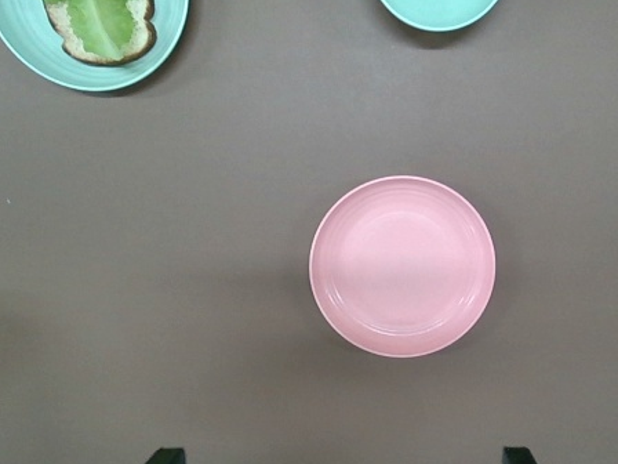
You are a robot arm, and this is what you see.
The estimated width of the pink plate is 19.6 cm.
